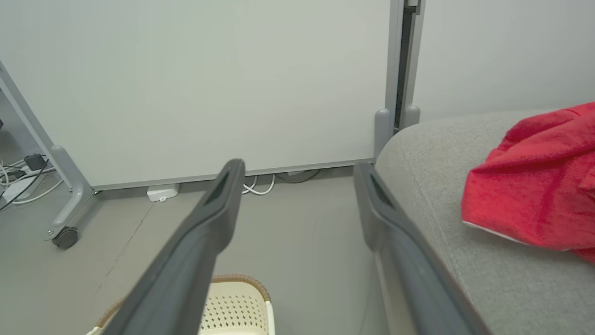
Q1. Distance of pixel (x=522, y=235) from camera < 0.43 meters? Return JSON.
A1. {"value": true}

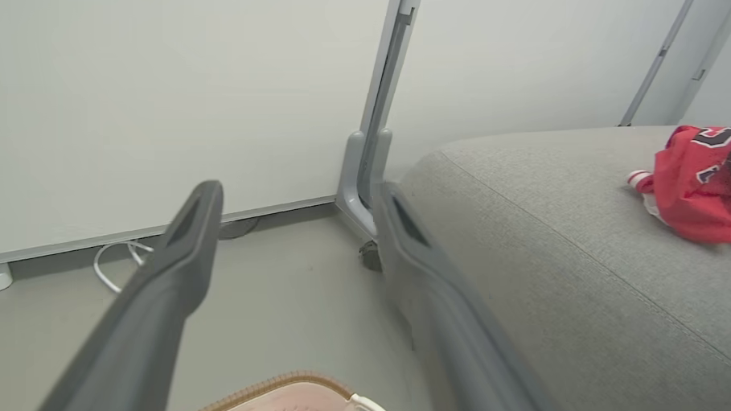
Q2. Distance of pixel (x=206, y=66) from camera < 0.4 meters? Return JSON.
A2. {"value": false}

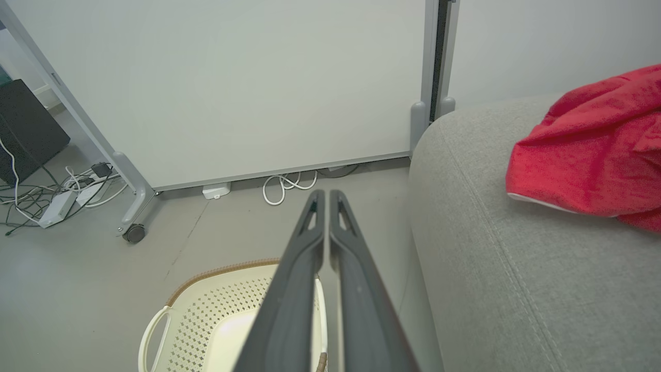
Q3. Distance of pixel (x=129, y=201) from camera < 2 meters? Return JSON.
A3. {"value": true}

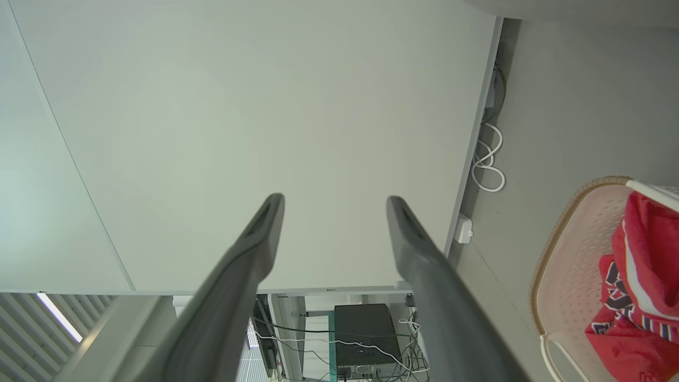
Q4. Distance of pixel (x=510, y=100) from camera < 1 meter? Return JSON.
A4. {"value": true}

